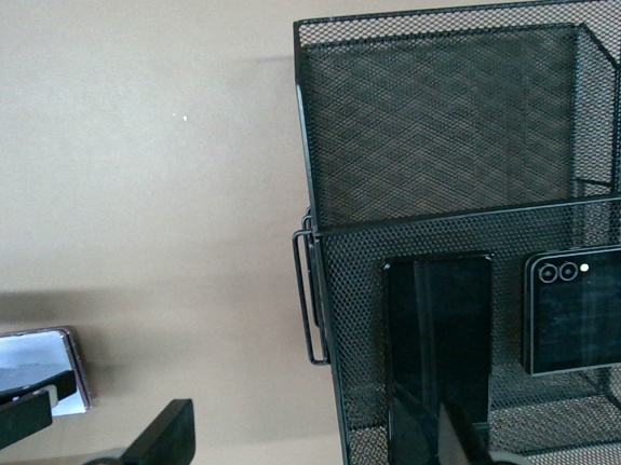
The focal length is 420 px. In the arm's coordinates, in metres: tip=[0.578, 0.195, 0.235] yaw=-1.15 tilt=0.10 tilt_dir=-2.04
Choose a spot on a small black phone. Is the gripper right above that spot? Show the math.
Small black phone: at (579, 291)
Going straight down, the gripper lands at: (319, 322)
Gap right in the picture ~ 0.167 m
Gap up in the picture ~ 0.018 m
Picture right, in the arm's axes = (cos(yaw), sin(yaw)) = (cos(-1.15), sin(-1.15)) = (0.408, -0.913)
Picture up, in the arm's axes = (-sin(yaw), cos(yaw)) = (0.913, 0.408)
Move = gap right * picture right + gap up * picture up = 0.167 * (0.408, -0.913) + 0.018 * (0.913, 0.408) = (0.085, -0.145) m
New position = tip + move = (0.578, 0.195) + (0.085, -0.145) = (0.663, 0.050) m
Length of the move = sqrt(0.085**2 + (-0.145)**2) = 0.168 m
Lined up (within 0.02 m)? 0.168 >= 0.02, so no
